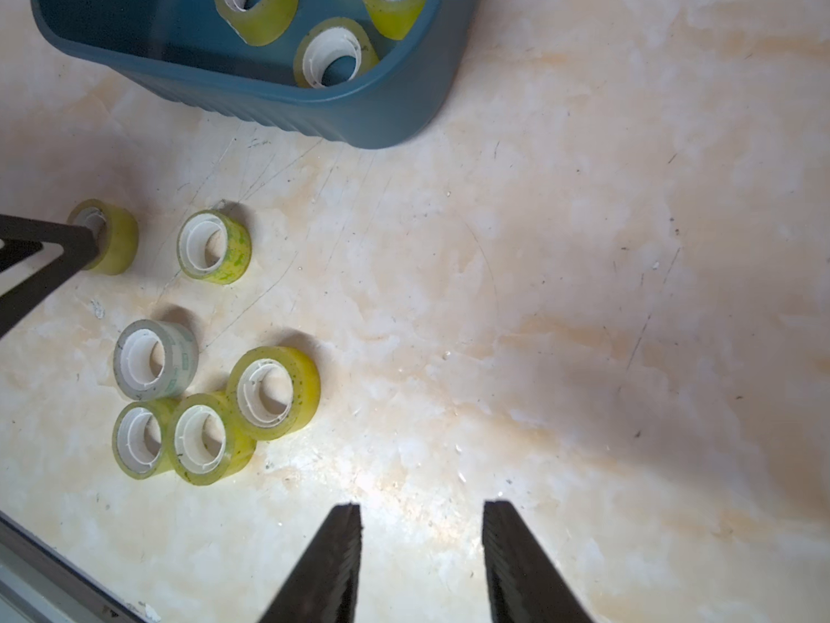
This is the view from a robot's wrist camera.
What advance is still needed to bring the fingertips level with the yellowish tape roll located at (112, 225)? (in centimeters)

The yellowish tape roll located at (112, 225): 18.3 cm.

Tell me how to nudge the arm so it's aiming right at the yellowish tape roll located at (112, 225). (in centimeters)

Move 20.2 cm left and 3.2 cm up to align with the yellowish tape roll located at (112, 225).

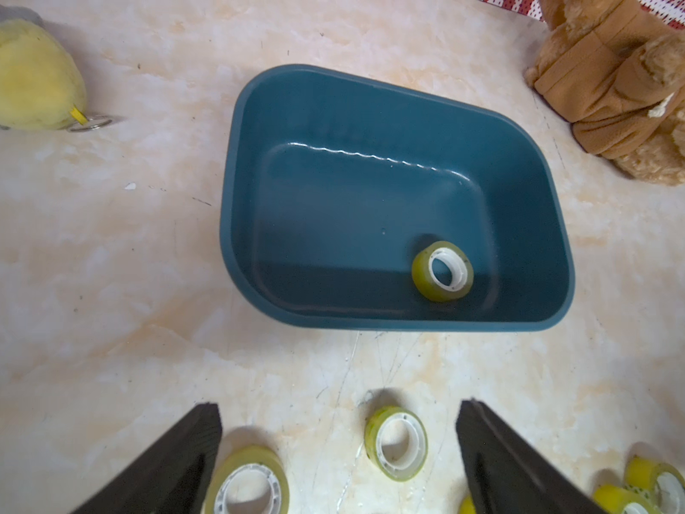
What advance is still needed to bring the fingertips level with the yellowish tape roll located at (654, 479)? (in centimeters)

The yellowish tape roll located at (654, 479): 7.2 cm.

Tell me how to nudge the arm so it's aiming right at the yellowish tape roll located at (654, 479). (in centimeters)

Move 26.5 cm right and 17.8 cm down to align with the yellowish tape roll located at (654, 479).

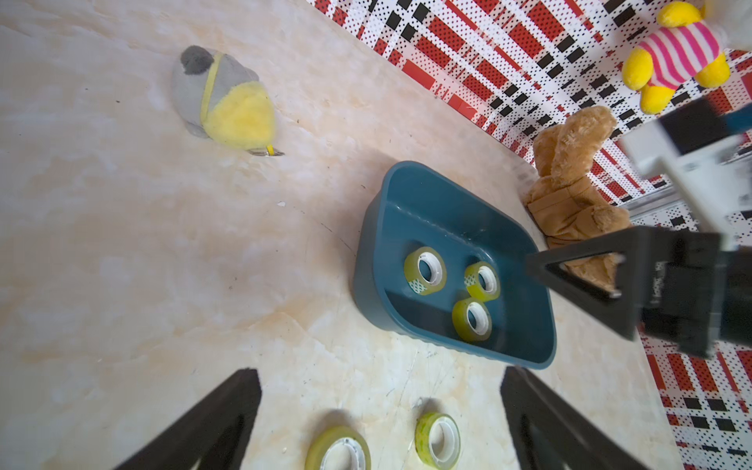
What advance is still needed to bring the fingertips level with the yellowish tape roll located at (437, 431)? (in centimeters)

The yellowish tape roll located at (437, 431): 8.3 cm.

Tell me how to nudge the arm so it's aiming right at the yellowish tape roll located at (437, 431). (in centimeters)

Move 5.5 cm right and 18.7 cm down to align with the yellowish tape roll located at (437, 431).

